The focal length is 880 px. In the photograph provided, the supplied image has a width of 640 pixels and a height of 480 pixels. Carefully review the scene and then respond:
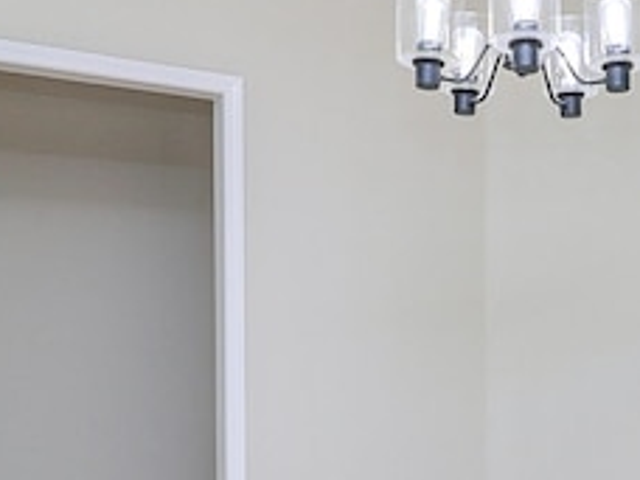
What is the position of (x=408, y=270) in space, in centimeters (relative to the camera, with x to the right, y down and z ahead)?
(37, 13, 371)

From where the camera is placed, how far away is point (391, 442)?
143 inches

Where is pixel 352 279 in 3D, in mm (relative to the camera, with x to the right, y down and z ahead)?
(139, 160, 3616)

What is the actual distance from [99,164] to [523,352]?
218cm

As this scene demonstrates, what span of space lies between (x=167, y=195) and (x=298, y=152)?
1316mm

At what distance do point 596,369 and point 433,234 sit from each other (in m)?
0.91

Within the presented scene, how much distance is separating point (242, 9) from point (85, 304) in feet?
5.58

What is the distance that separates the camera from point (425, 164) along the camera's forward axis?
3.77 meters

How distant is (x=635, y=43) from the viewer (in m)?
1.84

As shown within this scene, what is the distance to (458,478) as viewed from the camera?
3.77 metres

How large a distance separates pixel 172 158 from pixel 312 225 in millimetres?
1370

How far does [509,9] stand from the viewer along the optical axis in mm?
1780

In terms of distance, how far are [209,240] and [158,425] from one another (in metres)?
0.95

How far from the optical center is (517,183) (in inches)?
151

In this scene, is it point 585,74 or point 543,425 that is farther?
point 543,425

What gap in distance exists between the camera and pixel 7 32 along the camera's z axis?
126 inches

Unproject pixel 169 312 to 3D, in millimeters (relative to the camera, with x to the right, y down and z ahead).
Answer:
(-699, 374, 4662)

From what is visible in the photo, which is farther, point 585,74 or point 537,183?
point 537,183

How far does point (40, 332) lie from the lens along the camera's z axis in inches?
174

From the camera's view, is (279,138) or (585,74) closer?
(585,74)

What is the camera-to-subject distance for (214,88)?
344 centimetres
